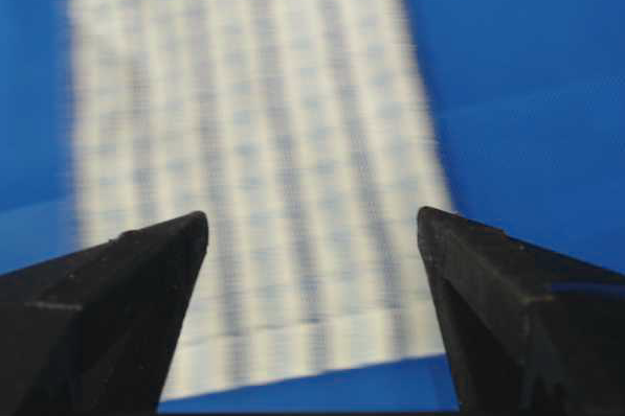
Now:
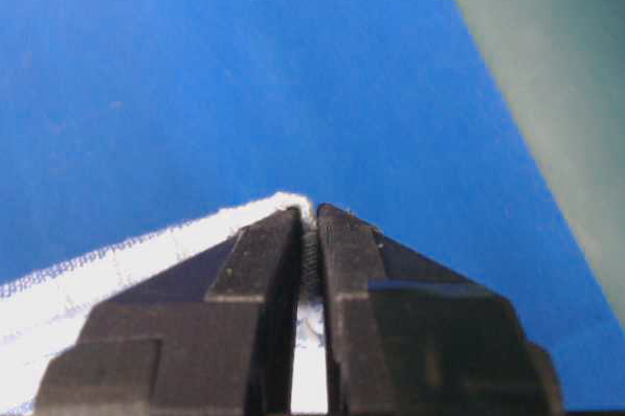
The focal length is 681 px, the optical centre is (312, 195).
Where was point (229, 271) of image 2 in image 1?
on the gripper
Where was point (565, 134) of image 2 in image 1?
out of view
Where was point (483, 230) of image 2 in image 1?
out of view
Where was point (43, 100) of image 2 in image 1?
out of view
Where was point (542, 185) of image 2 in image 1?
out of view
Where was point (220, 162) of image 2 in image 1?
out of view
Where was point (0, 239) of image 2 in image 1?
out of view
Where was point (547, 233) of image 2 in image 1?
out of view
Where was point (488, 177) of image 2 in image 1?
out of view
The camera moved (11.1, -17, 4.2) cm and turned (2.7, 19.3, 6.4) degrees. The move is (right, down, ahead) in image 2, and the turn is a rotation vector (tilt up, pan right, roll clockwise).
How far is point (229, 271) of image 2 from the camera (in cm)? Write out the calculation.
In image 1: it moves with the camera, so can't triangulate
Depth by eye ≈ 9.9 cm
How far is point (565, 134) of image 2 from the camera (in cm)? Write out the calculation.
In image 1: out of view, so can't triangulate
Depth by eye ≈ 31.0 cm
